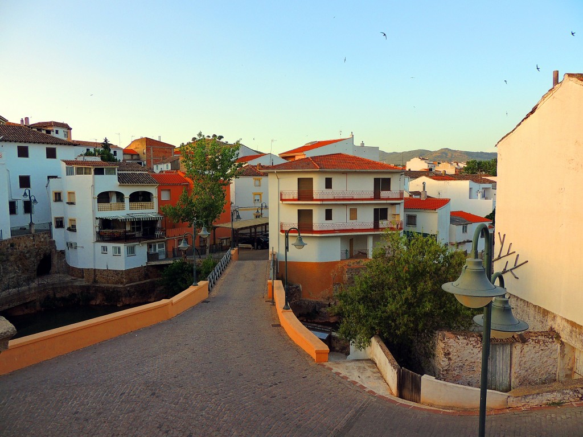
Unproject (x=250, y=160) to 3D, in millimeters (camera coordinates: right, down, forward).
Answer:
(-5196, -7448, 54094)

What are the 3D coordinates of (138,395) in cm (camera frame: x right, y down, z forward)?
(-323, 373, 895)

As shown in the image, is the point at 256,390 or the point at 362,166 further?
the point at 362,166

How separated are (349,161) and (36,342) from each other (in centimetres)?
2457

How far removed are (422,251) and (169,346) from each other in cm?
881

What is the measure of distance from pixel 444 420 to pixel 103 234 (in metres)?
30.1

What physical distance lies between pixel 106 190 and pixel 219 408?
27976 mm

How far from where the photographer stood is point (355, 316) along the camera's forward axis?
521 inches

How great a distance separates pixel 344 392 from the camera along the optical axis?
31.1ft

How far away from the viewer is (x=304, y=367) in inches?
427

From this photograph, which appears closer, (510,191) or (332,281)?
(510,191)

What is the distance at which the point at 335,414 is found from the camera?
8.48m

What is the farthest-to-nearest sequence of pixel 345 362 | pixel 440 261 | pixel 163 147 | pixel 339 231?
1. pixel 163 147
2. pixel 339 231
3. pixel 440 261
4. pixel 345 362

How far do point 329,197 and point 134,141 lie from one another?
51479 mm

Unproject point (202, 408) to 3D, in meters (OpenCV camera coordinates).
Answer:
(-1.79, 3.80, 8.49)

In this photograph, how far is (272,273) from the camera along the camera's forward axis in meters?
22.7

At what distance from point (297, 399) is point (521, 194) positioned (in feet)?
35.8

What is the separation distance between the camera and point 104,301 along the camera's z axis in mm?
32469

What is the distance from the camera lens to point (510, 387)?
11680mm

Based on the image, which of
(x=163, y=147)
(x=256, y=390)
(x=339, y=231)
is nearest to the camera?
(x=256, y=390)

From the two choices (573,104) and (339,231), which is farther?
(339,231)

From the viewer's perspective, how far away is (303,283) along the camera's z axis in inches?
1188

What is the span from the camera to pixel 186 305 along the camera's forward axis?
16750 mm
